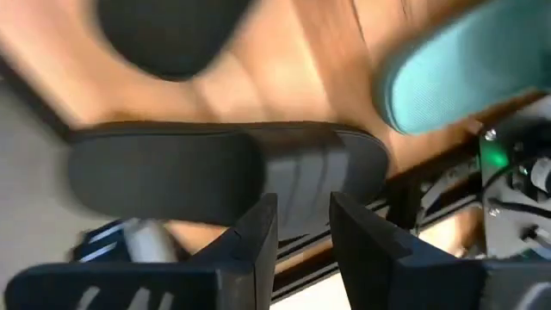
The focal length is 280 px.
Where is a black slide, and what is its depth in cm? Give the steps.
Location: (184, 171)
Opposite edges: (69, 180), (384, 180)
Size in the image = 384 − 69 = 315 px
Physical size ≈ 27.5 cm
Depth = focal length × physical size / size in the image = 280 × 27.5 / 315 = 24.4 cm
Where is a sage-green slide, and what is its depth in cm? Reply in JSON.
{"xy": [480, 61], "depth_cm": 23.2}
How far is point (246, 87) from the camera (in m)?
0.22
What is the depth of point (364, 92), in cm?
23.9
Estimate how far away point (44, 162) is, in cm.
21.1
